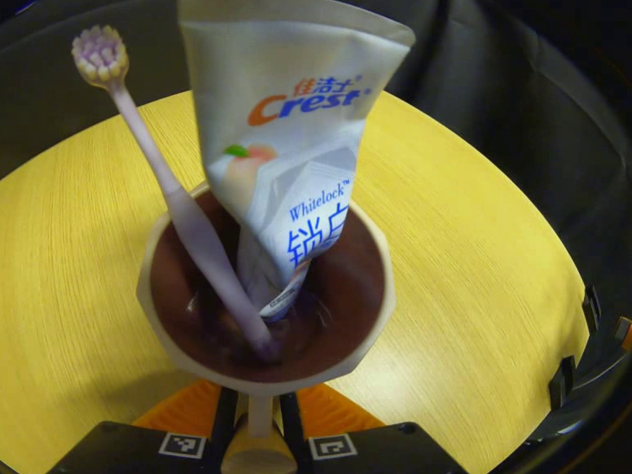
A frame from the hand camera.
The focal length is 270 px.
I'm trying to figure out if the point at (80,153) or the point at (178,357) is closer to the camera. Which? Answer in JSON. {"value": "point at (178,357)"}
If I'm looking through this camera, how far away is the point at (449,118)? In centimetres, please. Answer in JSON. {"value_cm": 57.0}
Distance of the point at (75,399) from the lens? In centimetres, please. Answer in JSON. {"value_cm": 8.8}
